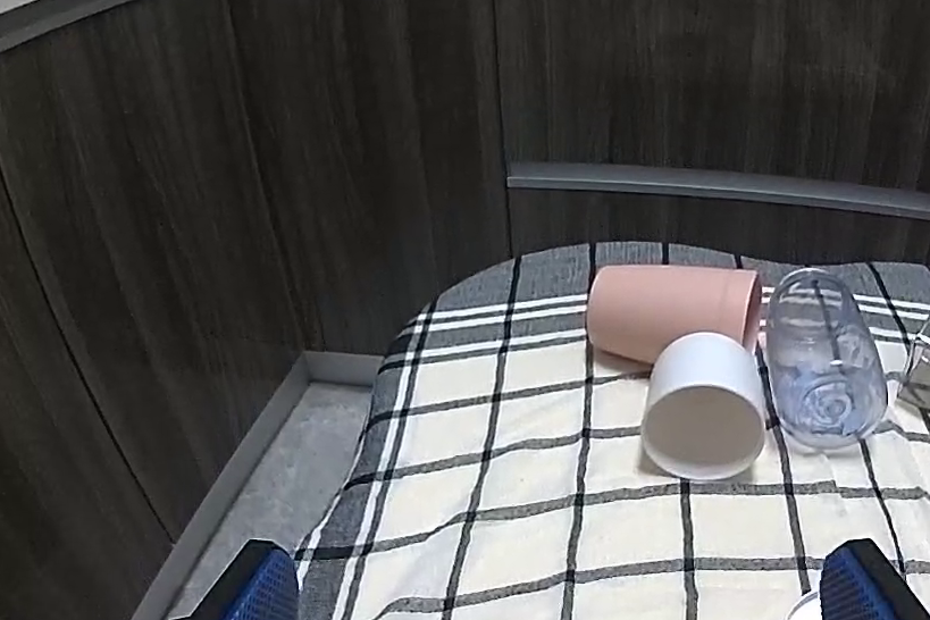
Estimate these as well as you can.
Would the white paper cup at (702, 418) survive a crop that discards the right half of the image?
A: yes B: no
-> B
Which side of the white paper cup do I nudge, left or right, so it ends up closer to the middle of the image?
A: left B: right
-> B
